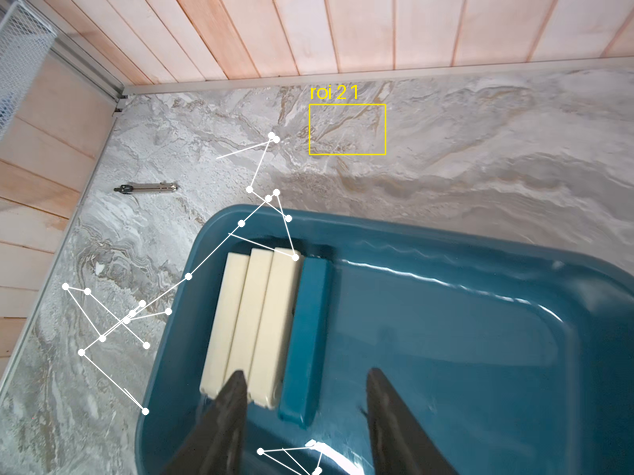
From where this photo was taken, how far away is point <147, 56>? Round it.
44 cm.

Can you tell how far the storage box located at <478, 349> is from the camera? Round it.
23 cm.

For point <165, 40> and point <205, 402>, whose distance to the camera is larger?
Point <165, 40>.

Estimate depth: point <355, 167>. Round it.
31 cm.

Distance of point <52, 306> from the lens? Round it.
41 cm.

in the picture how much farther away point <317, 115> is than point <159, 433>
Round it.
12 cm.

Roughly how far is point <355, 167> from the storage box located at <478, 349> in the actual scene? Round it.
21 cm.

